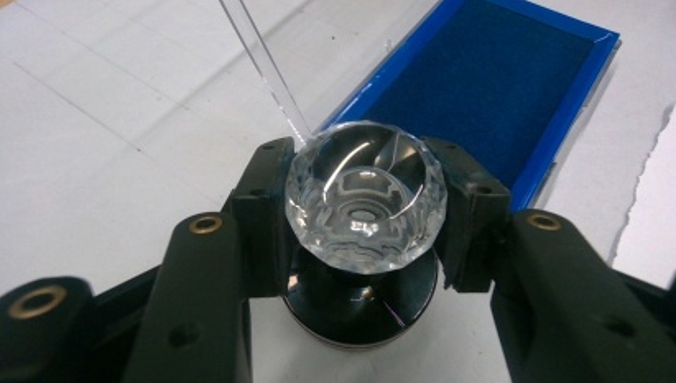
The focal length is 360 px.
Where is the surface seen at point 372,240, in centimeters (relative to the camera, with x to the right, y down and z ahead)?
(0.8, 1.1, 8.3)

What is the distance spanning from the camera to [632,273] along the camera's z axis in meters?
0.132

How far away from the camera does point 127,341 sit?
64mm

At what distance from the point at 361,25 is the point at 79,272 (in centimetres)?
18.1

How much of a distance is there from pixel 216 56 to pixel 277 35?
3.6cm

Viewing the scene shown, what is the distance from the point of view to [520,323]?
0.226ft

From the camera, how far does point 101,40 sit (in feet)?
0.660

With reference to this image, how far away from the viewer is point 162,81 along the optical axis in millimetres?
185

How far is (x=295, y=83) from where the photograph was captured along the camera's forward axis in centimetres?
18.2

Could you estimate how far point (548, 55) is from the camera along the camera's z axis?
167mm

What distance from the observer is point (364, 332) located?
10.2 cm

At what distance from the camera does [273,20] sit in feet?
0.676

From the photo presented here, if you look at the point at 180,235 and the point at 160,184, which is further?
the point at 160,184

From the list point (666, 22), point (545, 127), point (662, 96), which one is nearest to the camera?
point (545, 127)

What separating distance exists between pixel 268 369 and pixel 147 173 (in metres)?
0.099

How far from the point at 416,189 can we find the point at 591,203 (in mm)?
104

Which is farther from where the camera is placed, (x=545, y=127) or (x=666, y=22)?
(x=666, y=22)

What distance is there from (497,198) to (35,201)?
181 mm

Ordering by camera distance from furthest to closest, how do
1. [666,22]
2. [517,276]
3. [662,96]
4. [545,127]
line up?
1. [666,22]
2. [662,96]
3. [545,127]
4. [517,276]

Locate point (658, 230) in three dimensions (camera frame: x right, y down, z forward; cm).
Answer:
(12.7, 1.6, 14.0)

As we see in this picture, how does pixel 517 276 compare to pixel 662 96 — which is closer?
pixel 517 276

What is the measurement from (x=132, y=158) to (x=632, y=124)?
232 mm

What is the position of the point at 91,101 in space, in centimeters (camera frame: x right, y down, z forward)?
(-12.5, -4.6, 18.0)
